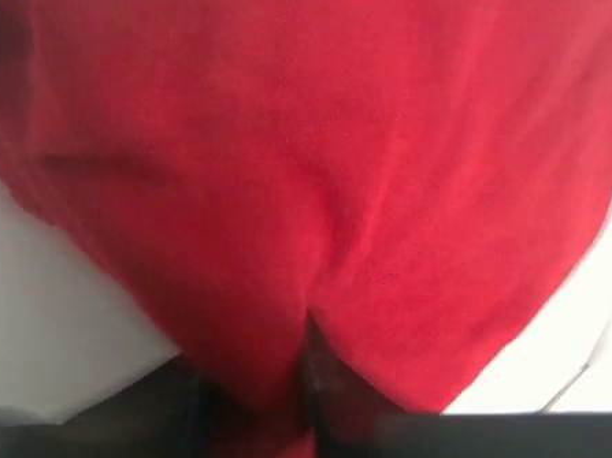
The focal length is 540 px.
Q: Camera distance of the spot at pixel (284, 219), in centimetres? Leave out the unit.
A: 12.9
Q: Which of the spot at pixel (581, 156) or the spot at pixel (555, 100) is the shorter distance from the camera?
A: spot at pixel (555, 100)
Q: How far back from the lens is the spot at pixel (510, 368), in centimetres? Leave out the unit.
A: 41.3
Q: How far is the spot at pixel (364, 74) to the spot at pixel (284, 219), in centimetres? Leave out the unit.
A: 4.5
